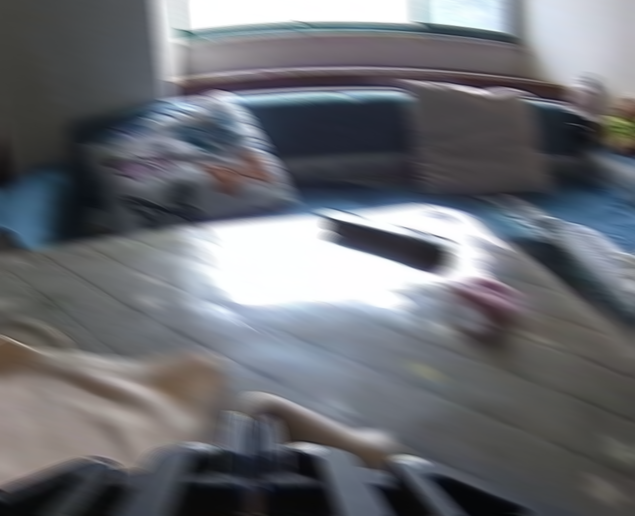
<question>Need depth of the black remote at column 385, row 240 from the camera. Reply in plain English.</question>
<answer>Close to 53.4 cm.</answer>
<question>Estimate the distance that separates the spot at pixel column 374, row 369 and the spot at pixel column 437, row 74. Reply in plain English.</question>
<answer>Just about 226.4 cm.</answer>
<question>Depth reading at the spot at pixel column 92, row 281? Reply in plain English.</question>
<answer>Around 47.2 cm.</answer>
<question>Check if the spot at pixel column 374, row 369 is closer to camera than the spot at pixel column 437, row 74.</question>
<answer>Yes.</answer>
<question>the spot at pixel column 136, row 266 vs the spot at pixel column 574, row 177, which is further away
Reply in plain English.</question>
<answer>The spot at pixel column 574, row 177 sits farther back.</answer>
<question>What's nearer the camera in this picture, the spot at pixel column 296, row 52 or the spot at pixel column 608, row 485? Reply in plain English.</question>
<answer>Looks like the spot at pixel column 608, row 485.</answer>
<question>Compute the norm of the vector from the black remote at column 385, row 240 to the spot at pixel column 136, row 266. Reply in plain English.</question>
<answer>About 28.1 cm.</answer>
